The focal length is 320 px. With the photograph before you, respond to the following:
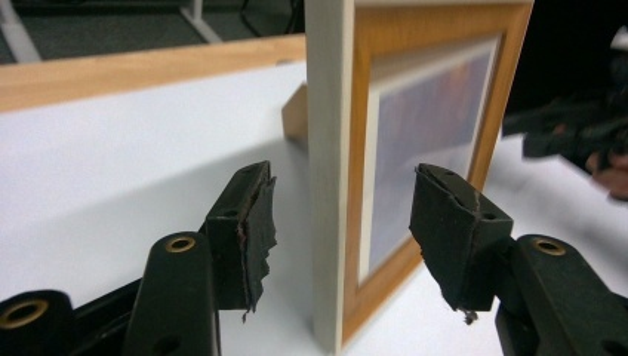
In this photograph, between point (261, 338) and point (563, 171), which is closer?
point (261, 338)

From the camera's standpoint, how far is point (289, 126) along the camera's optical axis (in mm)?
342

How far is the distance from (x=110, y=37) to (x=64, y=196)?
154.1 centimetres

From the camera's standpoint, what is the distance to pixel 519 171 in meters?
0.44

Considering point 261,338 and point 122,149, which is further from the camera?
point 122,149

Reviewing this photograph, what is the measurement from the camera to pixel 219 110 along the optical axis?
13.35 inches

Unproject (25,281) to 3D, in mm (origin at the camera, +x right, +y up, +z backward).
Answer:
(-168, -60, -186)

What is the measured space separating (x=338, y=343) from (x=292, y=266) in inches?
2.69

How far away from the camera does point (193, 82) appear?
0.36 m

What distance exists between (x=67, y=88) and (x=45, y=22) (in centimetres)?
148.0

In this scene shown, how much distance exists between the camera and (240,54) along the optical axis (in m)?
0.47

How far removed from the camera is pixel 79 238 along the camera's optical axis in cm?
21.0

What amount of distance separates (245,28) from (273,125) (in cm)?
173.9

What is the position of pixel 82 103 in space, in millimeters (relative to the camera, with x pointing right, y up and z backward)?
(-210, 68, -289)

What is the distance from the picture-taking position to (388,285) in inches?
9.16

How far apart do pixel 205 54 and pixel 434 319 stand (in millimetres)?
415

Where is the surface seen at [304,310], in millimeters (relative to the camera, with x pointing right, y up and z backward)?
(-7, -92, -223)

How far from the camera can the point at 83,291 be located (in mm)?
190

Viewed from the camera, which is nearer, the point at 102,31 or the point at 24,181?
the point at 24,181

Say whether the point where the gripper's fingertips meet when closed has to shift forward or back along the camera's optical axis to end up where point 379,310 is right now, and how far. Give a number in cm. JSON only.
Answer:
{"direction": "forward", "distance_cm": 12.3}

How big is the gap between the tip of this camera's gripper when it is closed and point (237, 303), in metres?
0.05

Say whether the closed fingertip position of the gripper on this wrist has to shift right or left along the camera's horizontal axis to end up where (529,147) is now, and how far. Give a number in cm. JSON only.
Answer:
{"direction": "right", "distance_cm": 20.4}

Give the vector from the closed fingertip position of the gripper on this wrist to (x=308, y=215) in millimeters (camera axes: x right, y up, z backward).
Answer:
(-14, -25, -166)

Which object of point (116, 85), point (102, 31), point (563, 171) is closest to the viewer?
point (116, 85)

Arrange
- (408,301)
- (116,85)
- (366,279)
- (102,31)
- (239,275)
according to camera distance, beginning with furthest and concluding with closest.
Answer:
(102,31)
(116,85)
(408,301)
(366,279)
(239,275)

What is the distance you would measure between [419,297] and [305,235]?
10.4 cm

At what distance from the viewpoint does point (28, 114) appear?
0.862ft
